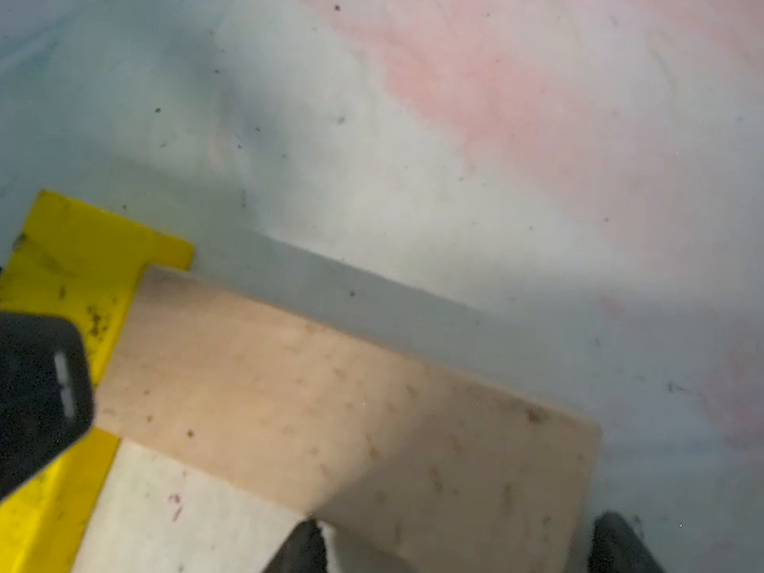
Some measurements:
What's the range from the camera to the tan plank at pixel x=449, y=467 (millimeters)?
Roughly 89mm from the viewpoint.
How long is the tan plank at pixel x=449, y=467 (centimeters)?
It measures roughly 8.8cm.
